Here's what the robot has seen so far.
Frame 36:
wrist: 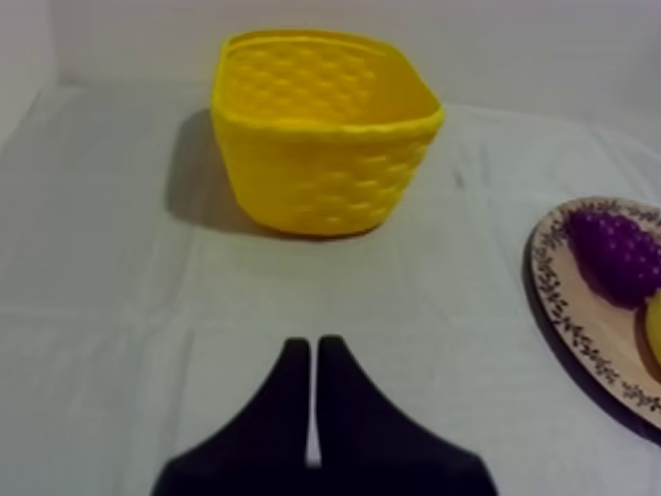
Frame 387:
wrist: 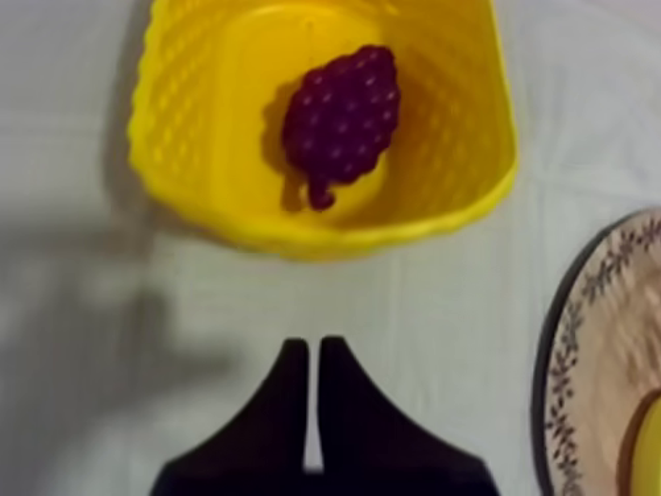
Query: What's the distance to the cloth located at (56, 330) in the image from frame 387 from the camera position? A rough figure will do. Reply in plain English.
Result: The camera sees the cloth located at (56, 330) in the image from frame 387 at a depth of 295 millimetres.
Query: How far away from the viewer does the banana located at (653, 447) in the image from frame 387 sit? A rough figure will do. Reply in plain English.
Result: The z-distance from the camera to the banana located at (653, 447) in the image from frame 387 is 313 millimetres.
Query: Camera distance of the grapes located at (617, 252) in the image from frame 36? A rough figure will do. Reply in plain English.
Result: The camera sees the grapes located at (617, 252) in the image from frame 36 at a depth of 404 millimetres.
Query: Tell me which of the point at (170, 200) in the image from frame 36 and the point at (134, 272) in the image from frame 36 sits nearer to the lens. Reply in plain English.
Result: Between the point at (170, 200) in the image from frame 36 and the point at (134, 272) in the image from frame 36, the one closer to the camera is the point at (134, 272) in the image from frame 36.
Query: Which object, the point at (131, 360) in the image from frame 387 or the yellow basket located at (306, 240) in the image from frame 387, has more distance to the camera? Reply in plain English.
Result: Between the point at (131, 360) in the image from frame 387 and the yellow basket located at (306, 240) in the image from frame 387, the greater distance from the camera belongs to the point at (131, 360) in the image from frame 387.
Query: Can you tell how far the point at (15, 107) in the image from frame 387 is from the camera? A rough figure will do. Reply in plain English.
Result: The distance between the lens and the point at (15, 107) in the image from frame 387 is 321 millimetres.
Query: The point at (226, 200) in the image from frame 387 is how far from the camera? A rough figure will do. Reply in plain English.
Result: The distance from the camera to the point at (226, 200) in the image from frame 387 comes out to 330 millimetres.
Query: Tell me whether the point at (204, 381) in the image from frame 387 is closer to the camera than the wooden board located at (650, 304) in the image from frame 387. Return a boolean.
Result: True
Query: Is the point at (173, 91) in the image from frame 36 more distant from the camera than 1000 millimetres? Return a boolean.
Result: False
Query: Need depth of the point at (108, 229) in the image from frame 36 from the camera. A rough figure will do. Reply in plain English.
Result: The range from the camera to the point at (108, 229) in the image from frame 36 is 424 millimetres.
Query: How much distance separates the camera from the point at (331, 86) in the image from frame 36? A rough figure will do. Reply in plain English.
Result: Along the camera's viewing axis, the point at (331, 86) in the image from frame 36 is 563 millimetres out.
